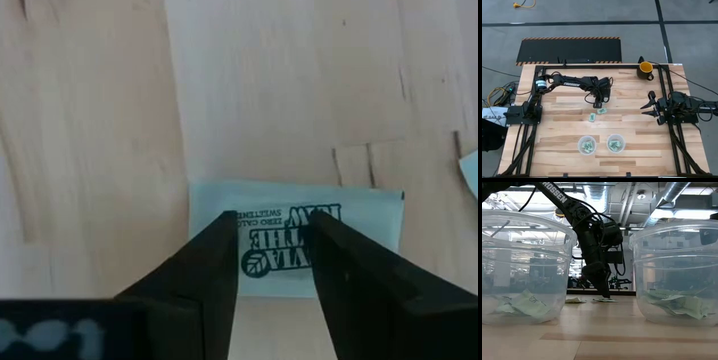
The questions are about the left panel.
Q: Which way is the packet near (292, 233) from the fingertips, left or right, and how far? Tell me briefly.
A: Around 0.3 cm to the right.
